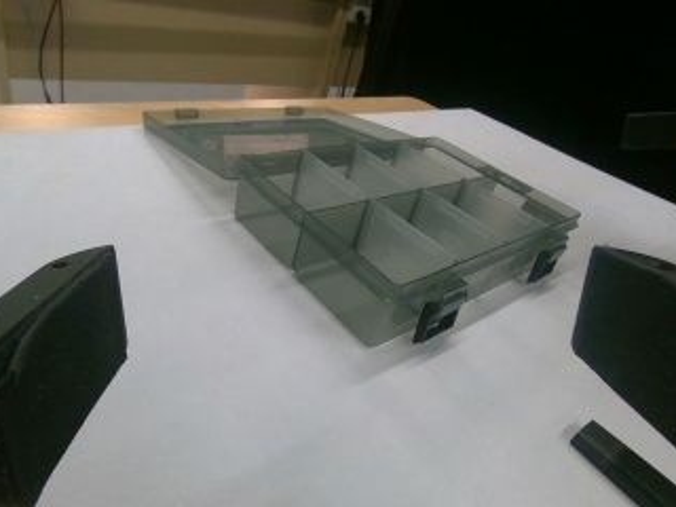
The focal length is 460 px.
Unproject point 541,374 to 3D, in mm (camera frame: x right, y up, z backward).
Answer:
(103, -62, -242)

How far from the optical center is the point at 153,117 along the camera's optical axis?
0.352m

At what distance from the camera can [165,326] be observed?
7.85 inches

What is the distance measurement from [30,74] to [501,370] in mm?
1543

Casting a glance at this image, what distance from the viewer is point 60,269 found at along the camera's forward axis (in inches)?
2.93

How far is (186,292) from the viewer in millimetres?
220

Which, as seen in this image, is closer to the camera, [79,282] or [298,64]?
[79,282]

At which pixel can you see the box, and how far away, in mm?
[400, 237], 250 mm

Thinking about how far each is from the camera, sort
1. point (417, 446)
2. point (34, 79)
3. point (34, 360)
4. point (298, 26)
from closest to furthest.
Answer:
point (34, 360) < point (417, 446) < point (34, 79) < point (298, 26)

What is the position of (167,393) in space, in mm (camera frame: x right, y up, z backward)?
(-66, -55, -173)

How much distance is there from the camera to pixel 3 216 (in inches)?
9.01

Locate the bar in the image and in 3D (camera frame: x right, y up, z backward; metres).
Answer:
(628, 465), at (0.119, -0.087, -0.198)

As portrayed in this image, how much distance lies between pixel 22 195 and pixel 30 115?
0.565ft

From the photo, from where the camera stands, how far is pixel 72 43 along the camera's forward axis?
128.7cm

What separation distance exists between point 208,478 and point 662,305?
0.453ft

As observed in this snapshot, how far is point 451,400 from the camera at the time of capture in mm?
211

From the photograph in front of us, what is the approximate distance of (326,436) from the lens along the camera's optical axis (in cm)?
17.8

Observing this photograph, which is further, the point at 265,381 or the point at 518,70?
the point at 518,70

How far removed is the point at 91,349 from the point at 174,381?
11.1cm
